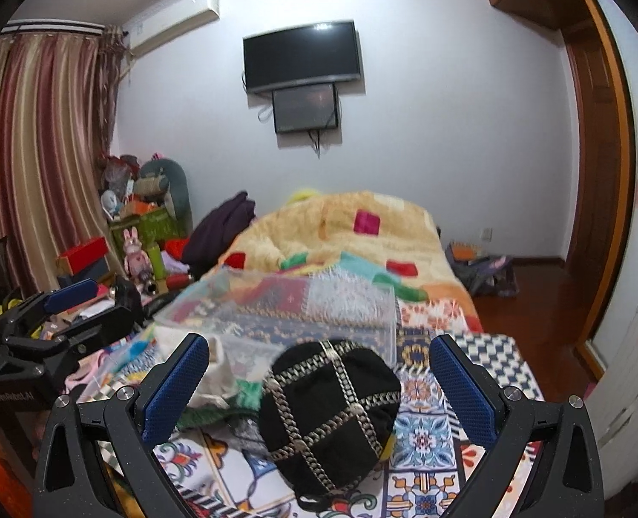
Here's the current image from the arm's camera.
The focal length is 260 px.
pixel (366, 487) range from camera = 5.8 inches
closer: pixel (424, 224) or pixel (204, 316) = pixel (204, 316)
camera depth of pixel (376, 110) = 55.5 inches
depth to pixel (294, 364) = 6.9 inches
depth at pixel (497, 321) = 44.7 inches
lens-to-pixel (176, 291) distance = 33.0 inches
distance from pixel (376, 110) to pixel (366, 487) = 67.0 inches
